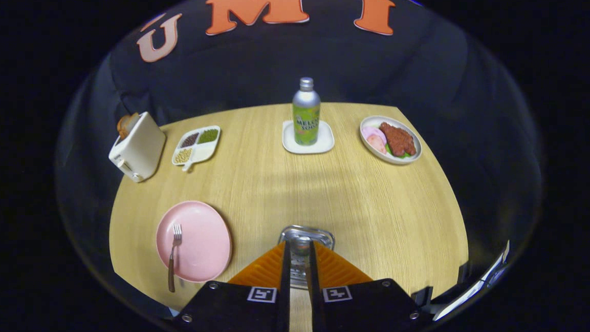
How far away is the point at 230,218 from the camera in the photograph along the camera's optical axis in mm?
323

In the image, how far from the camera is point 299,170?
38.9cm

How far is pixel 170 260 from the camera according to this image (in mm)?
229

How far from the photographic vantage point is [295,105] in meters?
0.34

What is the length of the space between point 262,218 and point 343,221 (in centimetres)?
16.5

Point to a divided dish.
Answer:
(197, 145)

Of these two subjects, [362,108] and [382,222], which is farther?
[362,108]

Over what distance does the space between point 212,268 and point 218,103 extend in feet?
2.34

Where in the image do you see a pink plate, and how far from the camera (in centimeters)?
[200,240], 28.2 centimeters

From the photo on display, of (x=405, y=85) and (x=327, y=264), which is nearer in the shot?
(x=327, y=264)

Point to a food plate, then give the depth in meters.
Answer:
[390,139], 0.420 meters

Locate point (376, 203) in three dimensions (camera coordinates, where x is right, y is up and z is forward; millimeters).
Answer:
(178, -90, 326)

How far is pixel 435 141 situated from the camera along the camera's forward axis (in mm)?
631

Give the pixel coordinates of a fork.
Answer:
[171,275]

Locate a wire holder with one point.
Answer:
[306,237]

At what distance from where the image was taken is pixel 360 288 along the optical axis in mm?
58

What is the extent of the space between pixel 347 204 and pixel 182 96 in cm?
83.5

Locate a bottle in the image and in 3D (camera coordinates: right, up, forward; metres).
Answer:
(306,112), at (0.023, 0.131, 0.340)

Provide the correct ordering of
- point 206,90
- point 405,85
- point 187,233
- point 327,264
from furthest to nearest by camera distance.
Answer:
1. point 206,90
2. point 405,85
3. point 187,233
4. point 327,264

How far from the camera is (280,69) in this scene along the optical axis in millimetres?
512

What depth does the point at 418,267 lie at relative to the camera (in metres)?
0.22

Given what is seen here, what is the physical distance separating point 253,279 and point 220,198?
12.42 inches

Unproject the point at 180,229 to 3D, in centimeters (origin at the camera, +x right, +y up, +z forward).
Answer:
(-26.3, -15.9, 29.2)
